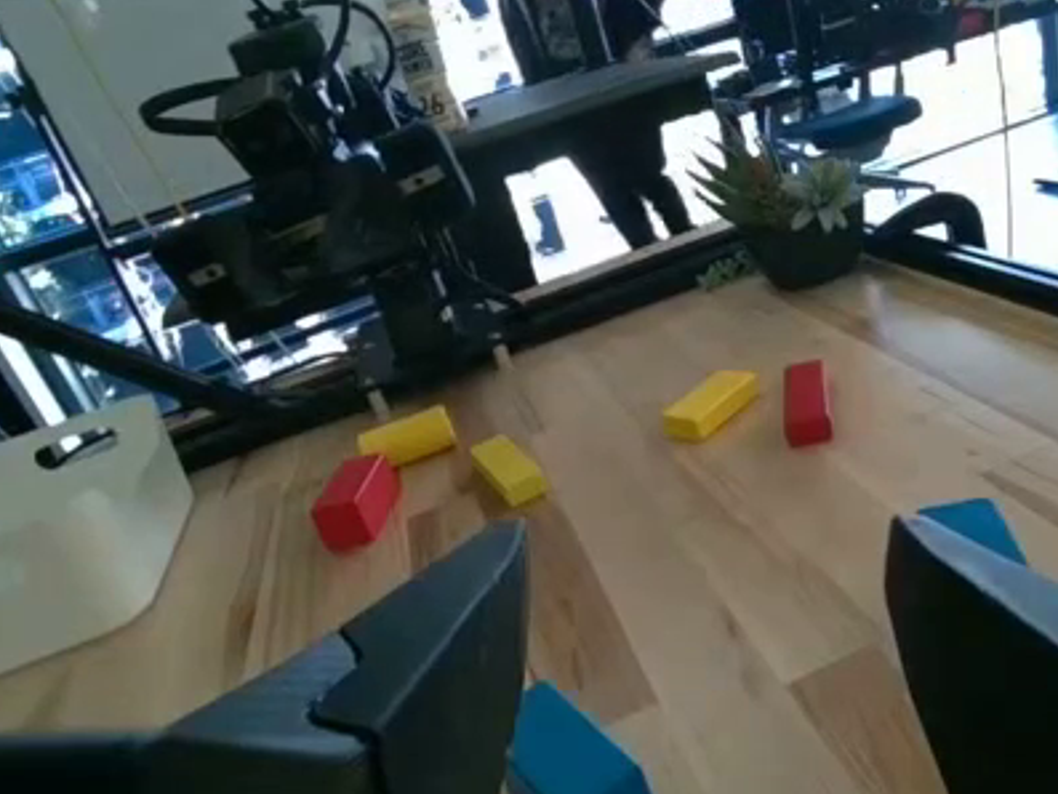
Rotate this image 180 degrees: would the blue block seen at (576, 779) then appear higher than the yellow block seen at (694, 416)?
A: no
B: yes
B
Suppose a person claims the yellow block seen at (694, 416) is farther from the lens than the blue block seen at (576, 779). Is that person right or wrong?
A: wrong
B: right
B
From the camera, which is not to the left of the other, the red block seen at (358, 499) or the yellow block seen at (694, 416)?
A: the yellow block
B: the red block
A
If the blue block seen at (576, 779) and the red block seen at (358, 499) swapped places, which way would the blue block seen at (576, 779) have to move across the image, right or left?
A: right
B: left
B
Sorting objects by depth in ascending order, with depth measured from the camera, which comes last, the blue block seen at (576, 779) or the red block seen at (358, 499)?
A: the red block
B: the blue block
A
